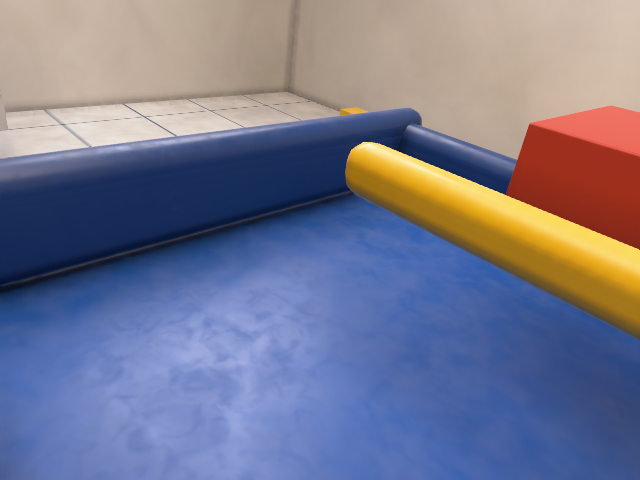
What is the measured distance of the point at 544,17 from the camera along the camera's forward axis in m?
1.568

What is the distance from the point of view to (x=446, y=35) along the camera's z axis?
1835 millimetres

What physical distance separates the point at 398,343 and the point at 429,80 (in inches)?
64.76

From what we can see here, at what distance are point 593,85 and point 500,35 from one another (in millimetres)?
368

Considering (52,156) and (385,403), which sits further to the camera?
(52,156)

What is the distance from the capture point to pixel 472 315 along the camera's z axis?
0.585 meters

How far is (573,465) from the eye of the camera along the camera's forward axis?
411 millimetres

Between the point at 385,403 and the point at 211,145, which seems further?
the point at 211,145

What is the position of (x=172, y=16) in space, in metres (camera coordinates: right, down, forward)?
(-0.616, -0.934, 2.001)

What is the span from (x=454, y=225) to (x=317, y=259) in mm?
327

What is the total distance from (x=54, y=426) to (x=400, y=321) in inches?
14.05

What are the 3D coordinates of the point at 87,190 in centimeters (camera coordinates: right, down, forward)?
(-25.6, -5.4, 52.7)

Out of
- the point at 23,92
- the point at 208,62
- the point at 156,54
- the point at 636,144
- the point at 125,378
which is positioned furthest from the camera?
the point at 208,62

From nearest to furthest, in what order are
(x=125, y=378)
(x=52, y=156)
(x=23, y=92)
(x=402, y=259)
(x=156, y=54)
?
(x=125, y=378) < (x=52, y=156) < (x=402, y=259) < (x=23, y=92) < (x=156, y=54)

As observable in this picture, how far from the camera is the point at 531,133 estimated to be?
0.370 meters

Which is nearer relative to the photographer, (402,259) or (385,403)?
(385,403)

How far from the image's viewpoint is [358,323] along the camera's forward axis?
546mm

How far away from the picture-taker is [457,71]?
184.0 centimetres

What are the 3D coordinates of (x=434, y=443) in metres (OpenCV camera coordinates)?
(0.099, 0.176, 0.414)

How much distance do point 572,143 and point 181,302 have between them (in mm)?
416

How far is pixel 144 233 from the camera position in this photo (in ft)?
1.967

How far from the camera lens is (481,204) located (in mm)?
335

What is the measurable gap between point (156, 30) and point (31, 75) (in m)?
0.517
